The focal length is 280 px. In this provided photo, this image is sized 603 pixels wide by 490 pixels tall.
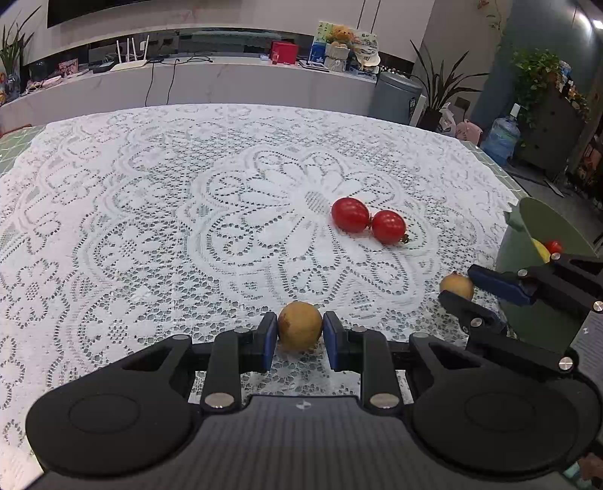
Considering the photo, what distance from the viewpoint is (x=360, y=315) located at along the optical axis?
0.196m

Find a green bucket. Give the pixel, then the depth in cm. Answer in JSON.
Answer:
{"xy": [539, 323], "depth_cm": 16.0}

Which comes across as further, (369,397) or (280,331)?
(280,331)

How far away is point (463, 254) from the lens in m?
0.268

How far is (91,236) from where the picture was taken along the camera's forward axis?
192mm

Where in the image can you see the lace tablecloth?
(151, 211)

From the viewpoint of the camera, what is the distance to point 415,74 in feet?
5.220

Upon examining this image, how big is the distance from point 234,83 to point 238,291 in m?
1.414

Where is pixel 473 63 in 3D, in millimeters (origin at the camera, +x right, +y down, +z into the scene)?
(1342, -1473, 1530)

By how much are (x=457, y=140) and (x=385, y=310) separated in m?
0.574

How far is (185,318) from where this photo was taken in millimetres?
168

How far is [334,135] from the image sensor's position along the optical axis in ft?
1.329

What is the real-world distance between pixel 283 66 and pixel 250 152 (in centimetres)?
126.4

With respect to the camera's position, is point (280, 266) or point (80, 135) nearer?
point (280, 266)

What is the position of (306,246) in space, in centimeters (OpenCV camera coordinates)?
(0.3, -0.4, 23.2)

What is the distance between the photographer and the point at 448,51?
144.7 centimetres

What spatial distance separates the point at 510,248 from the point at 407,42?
1.934m

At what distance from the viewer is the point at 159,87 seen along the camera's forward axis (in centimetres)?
112.5

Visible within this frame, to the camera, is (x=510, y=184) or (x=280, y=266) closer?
(x=280, y=266)
